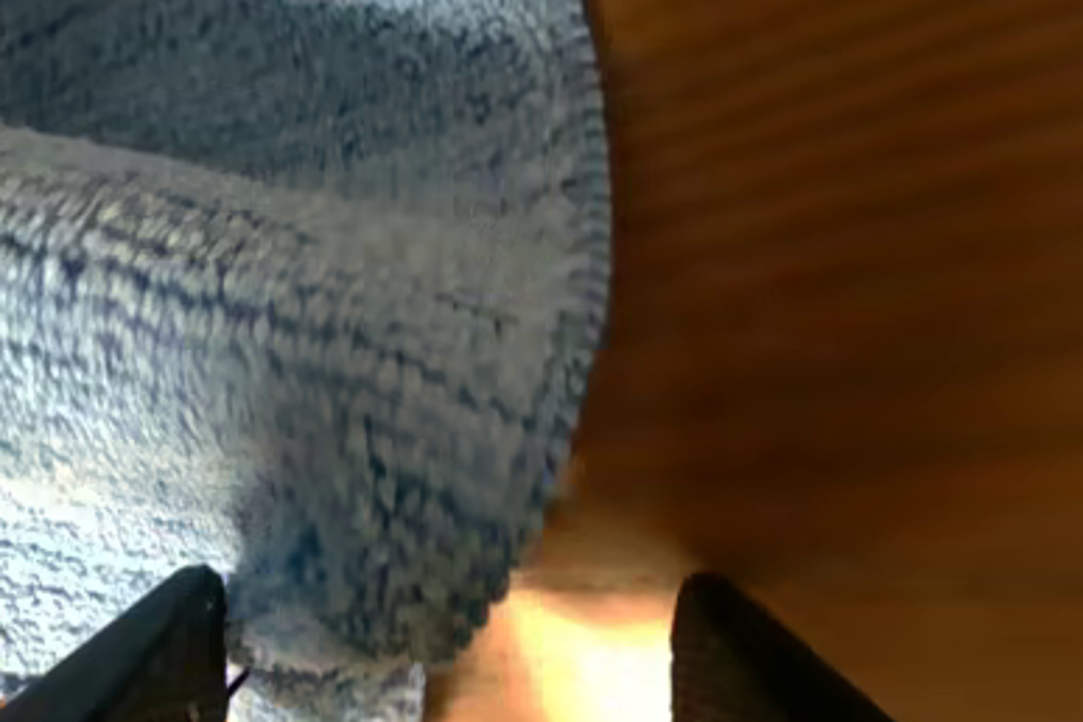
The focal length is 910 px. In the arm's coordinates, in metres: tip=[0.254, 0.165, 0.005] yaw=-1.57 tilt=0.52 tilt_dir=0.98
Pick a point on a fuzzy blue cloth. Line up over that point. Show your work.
Fuzzy blue cloth: at (82, 172)
Spot straight below the gripper: (443, 645)
Error right in the image: about -0.042 m
Error up in the image: about 0.049 m
Image right, in the arm's axes = (cos(yaw), sin(yaw)) = (cos(-1.57), sin(-1.57)) = (0.001, -1.000)
Image up, in the arm's axes = (-sin(yaw), cos(yaw)) = (1.000, 0.001)
Move = error right * image right + error up * image up = -0.042 * (0.001, -1.000) + 0.049 * (1.000, 0.001) = (0.049, 0.042) m
Goal = tip + move = (0.254, 0.165) + (0.049, 0.042) = (0.303, 0.207) m
Length of the move = sqrt(0.049^2 + 0.042^2) = 0.065 m
Lined up already (within 0.02 m)? 0.065 >= 0.02, so no
